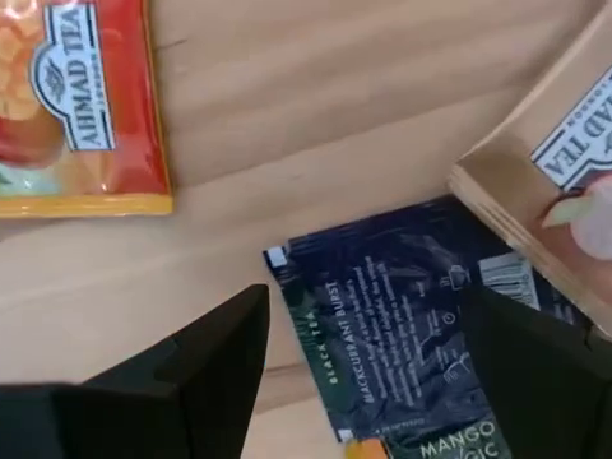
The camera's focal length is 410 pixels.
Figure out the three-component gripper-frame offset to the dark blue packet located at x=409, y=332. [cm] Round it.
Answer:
right: 1, down: 1, back: 0
